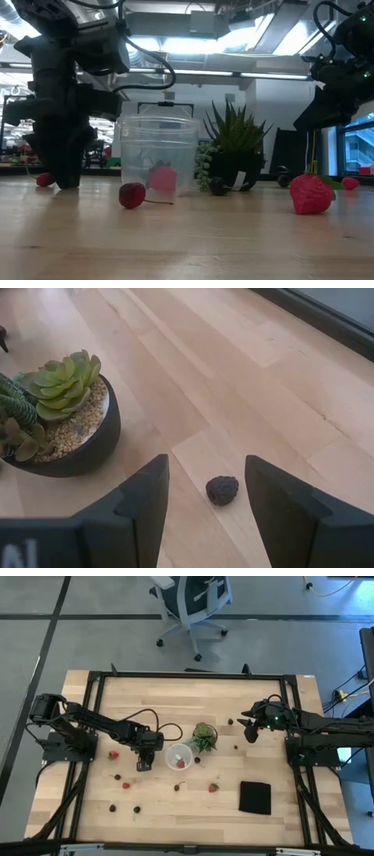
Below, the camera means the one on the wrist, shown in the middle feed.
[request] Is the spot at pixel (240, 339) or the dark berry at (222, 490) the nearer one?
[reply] I'd say the dark berry at (222, 490).
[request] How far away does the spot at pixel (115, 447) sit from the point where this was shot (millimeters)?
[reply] The camera is 228 mm from the spot at pixel (115, 447).
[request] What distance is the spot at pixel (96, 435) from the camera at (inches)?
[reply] 7.6 in from the camera.
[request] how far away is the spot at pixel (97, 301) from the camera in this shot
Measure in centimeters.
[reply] 41.6 cm from the camera.
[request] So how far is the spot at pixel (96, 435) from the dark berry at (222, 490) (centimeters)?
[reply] The distance is about 10.8 cm.
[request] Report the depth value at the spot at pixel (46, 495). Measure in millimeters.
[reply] 228 mm, roughly.
